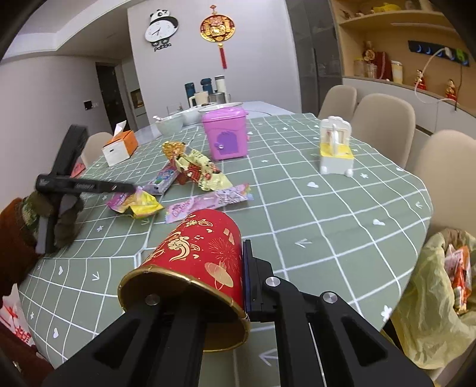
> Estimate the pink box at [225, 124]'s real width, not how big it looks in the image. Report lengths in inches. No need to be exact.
3 in
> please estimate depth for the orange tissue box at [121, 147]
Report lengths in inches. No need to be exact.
19 in
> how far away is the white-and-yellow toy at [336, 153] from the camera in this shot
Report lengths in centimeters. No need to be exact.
25 cm
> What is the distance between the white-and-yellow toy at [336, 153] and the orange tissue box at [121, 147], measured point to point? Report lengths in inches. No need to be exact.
23 in
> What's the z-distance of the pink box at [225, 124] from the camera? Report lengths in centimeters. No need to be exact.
30 cm
